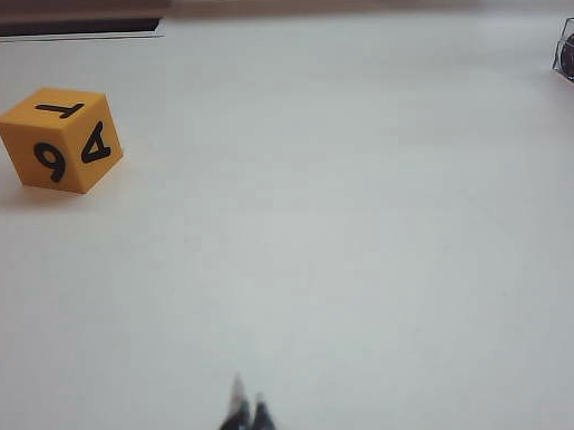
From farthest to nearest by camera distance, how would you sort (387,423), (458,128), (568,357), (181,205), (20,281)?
(458,128)
(181,205)
(20,281)
(568,357)
(387,423)

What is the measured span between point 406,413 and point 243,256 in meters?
0.124

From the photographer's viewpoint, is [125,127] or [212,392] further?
[125,127]

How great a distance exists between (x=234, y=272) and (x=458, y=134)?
0.213 metres

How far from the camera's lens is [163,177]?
358mm

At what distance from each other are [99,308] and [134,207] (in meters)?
0.085

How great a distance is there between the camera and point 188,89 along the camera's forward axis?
0.468m

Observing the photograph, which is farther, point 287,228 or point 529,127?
point 529,127

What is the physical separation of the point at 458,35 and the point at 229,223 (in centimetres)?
37.6

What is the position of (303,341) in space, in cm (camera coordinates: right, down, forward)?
(0.8, 6.1, 24.3)

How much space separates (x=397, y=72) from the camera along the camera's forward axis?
0.477m

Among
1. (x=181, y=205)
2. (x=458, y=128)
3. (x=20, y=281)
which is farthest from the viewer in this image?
(x=458, y=128)

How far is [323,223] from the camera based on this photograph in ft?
1.020

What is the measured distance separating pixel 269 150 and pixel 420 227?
0.437ft

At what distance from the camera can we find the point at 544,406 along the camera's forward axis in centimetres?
21.1

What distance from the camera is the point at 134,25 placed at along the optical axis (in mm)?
616

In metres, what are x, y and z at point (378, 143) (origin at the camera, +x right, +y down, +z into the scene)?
(0.069, -0.054, 0.381)

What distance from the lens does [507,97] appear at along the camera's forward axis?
428 mm

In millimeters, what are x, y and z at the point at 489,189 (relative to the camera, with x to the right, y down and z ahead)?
(132, -16, 328)

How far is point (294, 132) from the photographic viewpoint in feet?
1.308

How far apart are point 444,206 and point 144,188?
0.199 m

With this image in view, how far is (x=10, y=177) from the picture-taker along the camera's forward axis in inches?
14.45

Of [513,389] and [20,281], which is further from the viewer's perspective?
[20,281]
